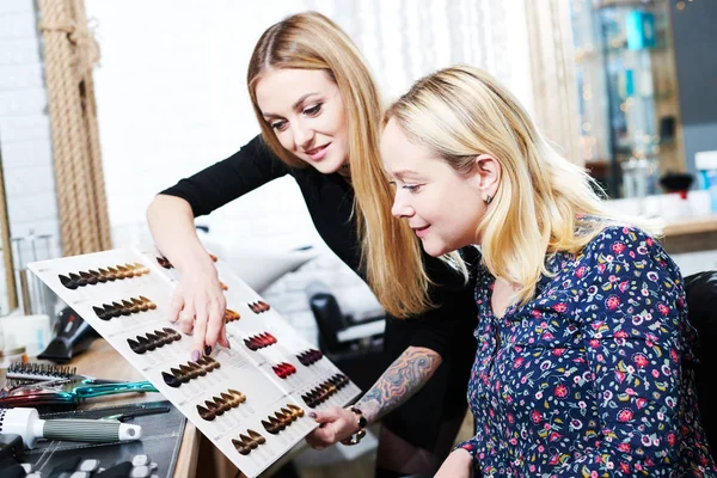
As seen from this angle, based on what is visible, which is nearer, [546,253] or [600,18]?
[546,253]

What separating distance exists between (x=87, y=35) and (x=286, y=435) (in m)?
2.18

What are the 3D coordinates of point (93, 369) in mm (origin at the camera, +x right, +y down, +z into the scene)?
(-562, 278, 1681)

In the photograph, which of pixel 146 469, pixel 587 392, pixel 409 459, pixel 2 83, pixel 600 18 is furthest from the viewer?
pixel 600 18

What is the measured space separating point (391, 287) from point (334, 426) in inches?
14.3

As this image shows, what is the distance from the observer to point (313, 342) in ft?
11.6

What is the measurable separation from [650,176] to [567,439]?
305cm

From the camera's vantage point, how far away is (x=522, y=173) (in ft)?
4.01

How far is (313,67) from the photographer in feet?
5.11

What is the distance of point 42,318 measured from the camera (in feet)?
6.56

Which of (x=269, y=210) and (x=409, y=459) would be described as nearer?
(x=409, y=459)

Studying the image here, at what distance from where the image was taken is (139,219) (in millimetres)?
3303

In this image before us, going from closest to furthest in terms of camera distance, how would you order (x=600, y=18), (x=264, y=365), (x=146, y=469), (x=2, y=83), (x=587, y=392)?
(x=146, y=469) → (x=587, y=392) → (x=264, y=365) → (x=2, y=83) → (x=600, y=18)

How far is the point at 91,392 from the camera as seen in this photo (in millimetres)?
1367

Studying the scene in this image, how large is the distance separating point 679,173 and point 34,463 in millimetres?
3511

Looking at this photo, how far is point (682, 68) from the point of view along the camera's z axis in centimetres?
385

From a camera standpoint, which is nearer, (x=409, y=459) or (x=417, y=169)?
(x=417, y=169)

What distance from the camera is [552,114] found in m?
3.44

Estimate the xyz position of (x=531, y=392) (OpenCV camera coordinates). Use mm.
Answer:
(247, 219, 1132)

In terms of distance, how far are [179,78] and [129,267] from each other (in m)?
2.15

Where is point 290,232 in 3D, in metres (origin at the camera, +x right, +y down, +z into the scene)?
(-0.29, -0.03, 3.45)

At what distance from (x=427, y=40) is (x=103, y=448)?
9.05 feet

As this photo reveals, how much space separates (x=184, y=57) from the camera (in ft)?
10.9
